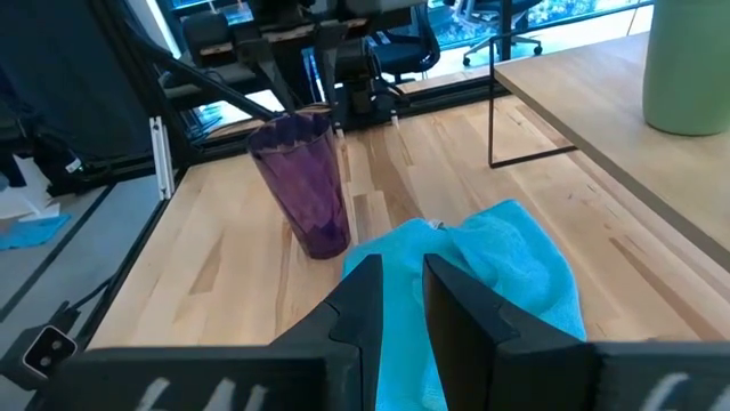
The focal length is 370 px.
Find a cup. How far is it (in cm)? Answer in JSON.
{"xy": [292, 161], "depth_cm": 35.5}
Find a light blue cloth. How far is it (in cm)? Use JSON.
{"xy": [500, 247], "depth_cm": 35.8}
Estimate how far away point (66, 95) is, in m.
2.301
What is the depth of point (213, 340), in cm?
38.0
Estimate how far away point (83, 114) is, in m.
2.382
